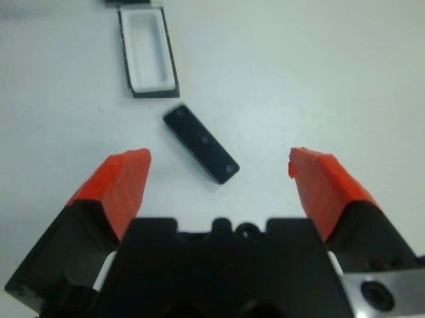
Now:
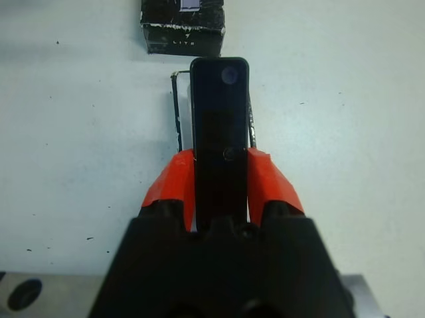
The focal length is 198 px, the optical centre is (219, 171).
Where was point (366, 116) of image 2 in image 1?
[257, 24]
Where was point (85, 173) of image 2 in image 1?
[63, 63]
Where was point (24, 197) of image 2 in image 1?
[26, 78]
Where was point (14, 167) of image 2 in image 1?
[19, 62]
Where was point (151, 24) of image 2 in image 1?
out of view
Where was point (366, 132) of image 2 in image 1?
[257, 34]
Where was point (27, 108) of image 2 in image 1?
[27, 29]
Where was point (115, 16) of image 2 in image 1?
out of view
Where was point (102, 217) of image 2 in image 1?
[76, 88]
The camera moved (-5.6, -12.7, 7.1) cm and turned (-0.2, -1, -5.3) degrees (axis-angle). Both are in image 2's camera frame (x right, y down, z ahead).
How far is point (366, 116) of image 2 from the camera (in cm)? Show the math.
In image 1: (257, 24)
Lens distortion: small
Corrected for the turn = (257, 24) rotated by (0.2, 1, 5.3) degrees = (274, 27)
Disparity in x = 274 - 366 = -92 px
Pixels from centre = 274 - 219 = 55 px
Depth = (focal length · move right - pixels from centre · move ahead) / disparity = (198 · (-5.6) - 55 · 7.1) / (-92) = (-1108.8 - 390.5) / (-92) = -1499.3 / (-92) = 16.3 cm
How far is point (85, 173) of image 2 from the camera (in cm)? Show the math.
In image 1: (63, 63)
Lens distortion: small
Corrected for the turn = (63, 63) rotated by (0.2, 1, 5.3) degrees = (79, 50)
Disparity in y = 50 - 173 = -123 px
Pixels from centre = 50 - 171 = -121 px
Depth = (focal length · move down - pixels from centre · move ahead) / disparity = (198 · (-12.7) - (-121) · 7.1) / (-123) = (-2514.6 - (-859.1)) / (-123) = -1655.5 / (-123) = 13.5 cm
